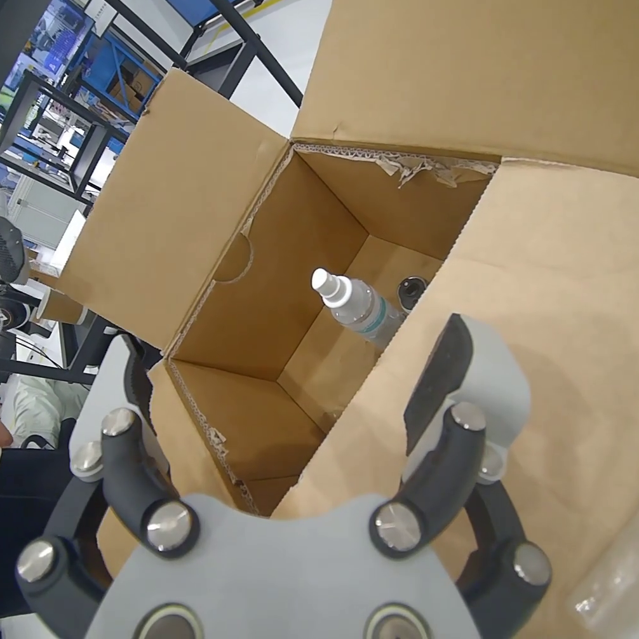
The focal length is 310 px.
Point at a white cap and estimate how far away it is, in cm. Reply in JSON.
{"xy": [335, 288], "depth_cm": 21.5}
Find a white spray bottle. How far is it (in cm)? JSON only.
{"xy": [357, 307], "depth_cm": 22.2}
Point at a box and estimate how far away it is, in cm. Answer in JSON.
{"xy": [591, 272], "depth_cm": 10.3}
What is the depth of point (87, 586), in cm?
5.8
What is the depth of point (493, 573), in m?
0.06
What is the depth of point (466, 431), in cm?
7.2
